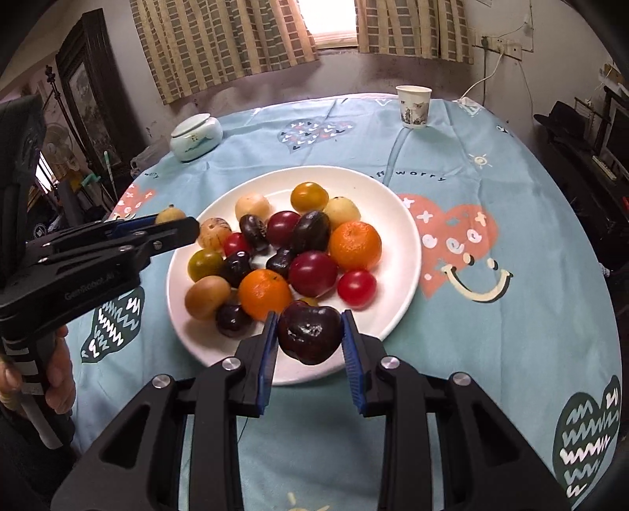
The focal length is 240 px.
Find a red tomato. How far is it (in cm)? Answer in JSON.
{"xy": [357, 286], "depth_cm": 18.4}
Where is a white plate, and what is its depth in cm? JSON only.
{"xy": [381, 208], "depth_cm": 24.4}
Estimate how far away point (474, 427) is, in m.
0.041
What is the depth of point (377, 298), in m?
0.197
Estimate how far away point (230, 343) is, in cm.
19.3
